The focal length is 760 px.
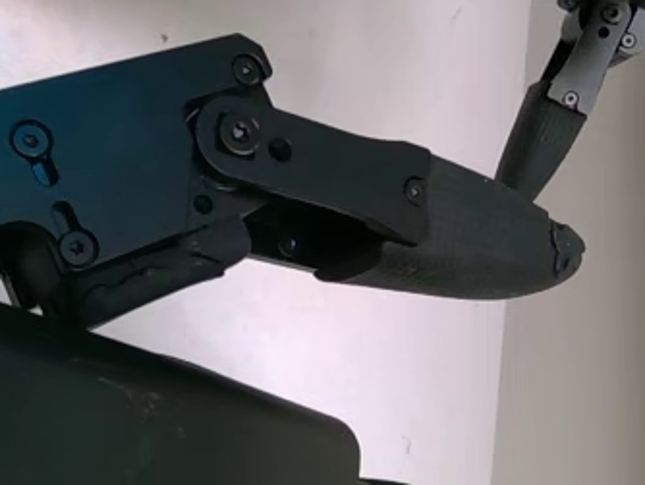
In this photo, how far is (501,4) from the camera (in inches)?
29.69

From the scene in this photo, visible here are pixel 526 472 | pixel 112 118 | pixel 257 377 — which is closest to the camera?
pixel 112 118

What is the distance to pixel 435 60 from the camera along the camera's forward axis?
56.5 cm

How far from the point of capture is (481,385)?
0.650m

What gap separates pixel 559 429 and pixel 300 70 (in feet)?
1.845

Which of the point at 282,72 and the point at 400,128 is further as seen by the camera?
the point at 400,128

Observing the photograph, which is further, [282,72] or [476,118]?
[476,118]

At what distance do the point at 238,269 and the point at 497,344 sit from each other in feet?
1.444

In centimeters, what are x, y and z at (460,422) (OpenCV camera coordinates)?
(10.6, 13.9, 59.2)

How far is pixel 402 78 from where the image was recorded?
503mm

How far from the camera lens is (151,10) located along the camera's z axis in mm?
270

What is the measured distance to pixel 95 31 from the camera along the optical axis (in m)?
0.243

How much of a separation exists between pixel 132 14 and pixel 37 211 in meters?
0.201

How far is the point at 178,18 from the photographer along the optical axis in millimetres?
284

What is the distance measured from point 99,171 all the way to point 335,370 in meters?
0.323

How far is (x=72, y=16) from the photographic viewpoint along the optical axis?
9.23 inches

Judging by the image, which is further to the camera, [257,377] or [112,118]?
[257,377]

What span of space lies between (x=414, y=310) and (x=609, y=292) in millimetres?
407

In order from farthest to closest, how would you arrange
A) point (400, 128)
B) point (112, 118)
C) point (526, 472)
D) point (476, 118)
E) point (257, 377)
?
point (526, 472) > point (476, 118) > point (400, 128) > point (257, 377) > point (112, 118)

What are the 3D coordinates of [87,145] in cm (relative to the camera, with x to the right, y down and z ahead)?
(-2.6, -1.1, 8.2)

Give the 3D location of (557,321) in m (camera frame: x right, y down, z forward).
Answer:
(0.256, 0.086, 0.838)

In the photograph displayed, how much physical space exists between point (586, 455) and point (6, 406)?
795 millimetres

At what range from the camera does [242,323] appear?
1.046 ft
